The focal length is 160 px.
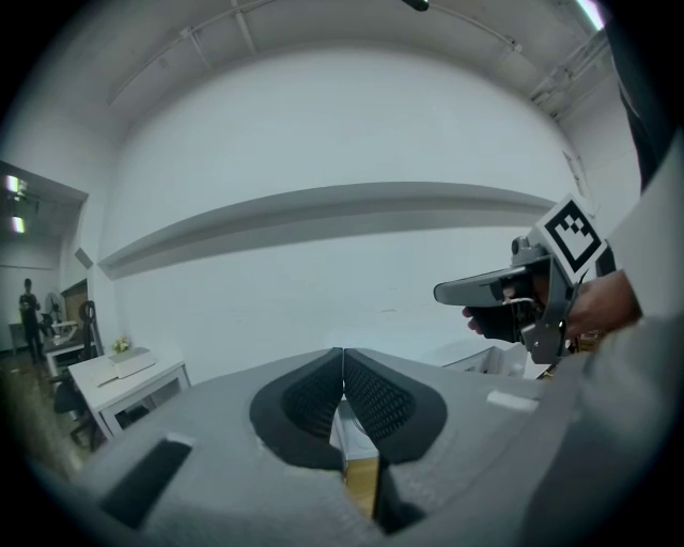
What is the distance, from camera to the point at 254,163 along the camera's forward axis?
0.53 metres

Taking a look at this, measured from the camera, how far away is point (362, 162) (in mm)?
541

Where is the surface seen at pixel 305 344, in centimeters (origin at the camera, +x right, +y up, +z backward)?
(-17.3, -32.3, -66.8)

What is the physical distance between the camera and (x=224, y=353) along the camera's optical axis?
654 millimetres

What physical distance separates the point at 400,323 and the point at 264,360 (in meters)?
0.65

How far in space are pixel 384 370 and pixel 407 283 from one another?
0.67m

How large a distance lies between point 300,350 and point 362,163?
817 mm

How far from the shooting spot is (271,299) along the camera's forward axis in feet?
2.21

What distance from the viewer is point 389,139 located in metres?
0.55

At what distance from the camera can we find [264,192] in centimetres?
52.7

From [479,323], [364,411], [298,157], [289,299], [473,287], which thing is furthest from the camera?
[289,299]

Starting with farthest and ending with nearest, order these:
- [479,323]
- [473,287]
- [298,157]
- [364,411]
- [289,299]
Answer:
[289,299] > [298,157] > [479,323] > [473,287] > [364,411]

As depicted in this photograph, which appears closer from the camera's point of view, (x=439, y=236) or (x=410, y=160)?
(x=410, y=160)

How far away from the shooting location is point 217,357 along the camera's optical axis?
0.65 meters

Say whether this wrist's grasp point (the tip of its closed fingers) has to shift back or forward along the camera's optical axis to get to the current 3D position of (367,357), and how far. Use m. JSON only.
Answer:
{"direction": "back", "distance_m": 0.018}

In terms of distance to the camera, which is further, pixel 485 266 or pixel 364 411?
pixel 485 266

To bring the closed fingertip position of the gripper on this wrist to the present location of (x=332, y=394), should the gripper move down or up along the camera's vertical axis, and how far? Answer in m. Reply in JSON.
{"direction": "down", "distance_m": 0.029}

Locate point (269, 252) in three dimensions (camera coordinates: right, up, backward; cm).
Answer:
(-33.2, 8.6, -68.1)

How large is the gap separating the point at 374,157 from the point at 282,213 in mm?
459

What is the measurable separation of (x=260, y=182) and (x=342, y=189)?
1.042 feet

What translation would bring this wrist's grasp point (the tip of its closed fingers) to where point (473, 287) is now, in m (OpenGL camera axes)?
(0.125, 0.037, -0.029)

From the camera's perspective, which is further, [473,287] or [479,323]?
[479,323]

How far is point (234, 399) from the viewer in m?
0.05

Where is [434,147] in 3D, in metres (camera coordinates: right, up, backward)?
(0.398, 0.548, -0.553)

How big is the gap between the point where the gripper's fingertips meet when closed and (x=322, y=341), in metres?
0.62

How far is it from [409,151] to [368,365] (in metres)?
0.77

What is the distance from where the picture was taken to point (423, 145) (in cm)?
55.1
